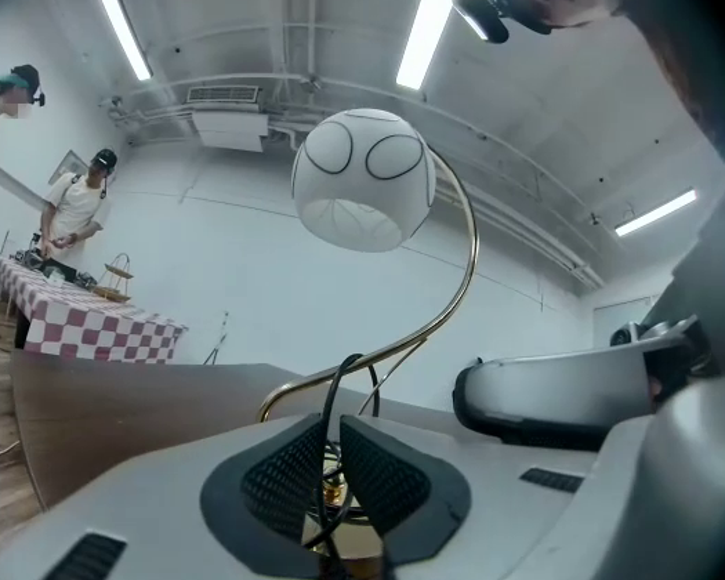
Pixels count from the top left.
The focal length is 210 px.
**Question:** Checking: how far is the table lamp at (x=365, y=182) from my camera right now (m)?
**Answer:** Roughly 0.135m from the viewpoint.

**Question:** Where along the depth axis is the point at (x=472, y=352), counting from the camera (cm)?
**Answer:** Around 220.5cm.

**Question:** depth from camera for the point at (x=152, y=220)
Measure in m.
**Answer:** Depth: 1.744m.

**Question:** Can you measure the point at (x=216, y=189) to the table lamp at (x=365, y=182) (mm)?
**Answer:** roughly 2779mm

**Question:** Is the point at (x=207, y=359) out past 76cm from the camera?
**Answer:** Yes

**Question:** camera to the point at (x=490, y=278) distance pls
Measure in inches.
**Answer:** Depth: 98.7in.

